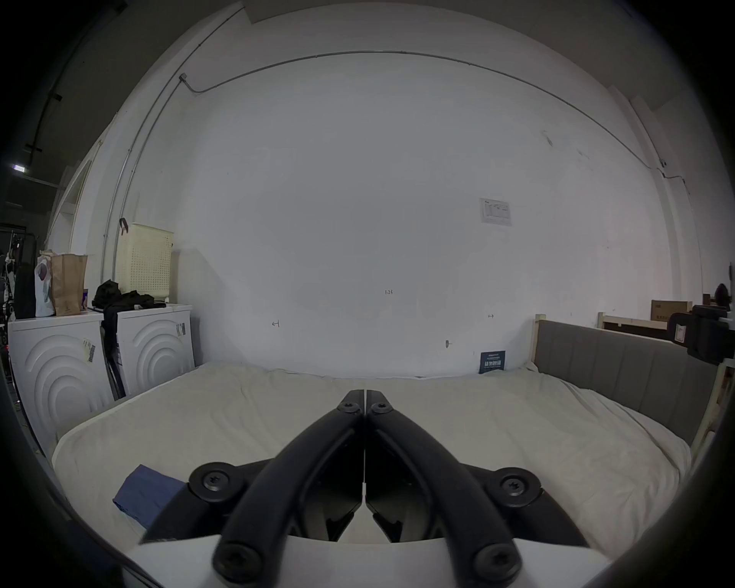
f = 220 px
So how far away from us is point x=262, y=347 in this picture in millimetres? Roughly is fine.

1191 millimeters.

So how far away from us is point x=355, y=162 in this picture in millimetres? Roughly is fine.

1162 millimeters.

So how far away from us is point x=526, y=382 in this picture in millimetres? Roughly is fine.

853 millimeters.

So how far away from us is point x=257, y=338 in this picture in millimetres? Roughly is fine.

1193 millimeters.

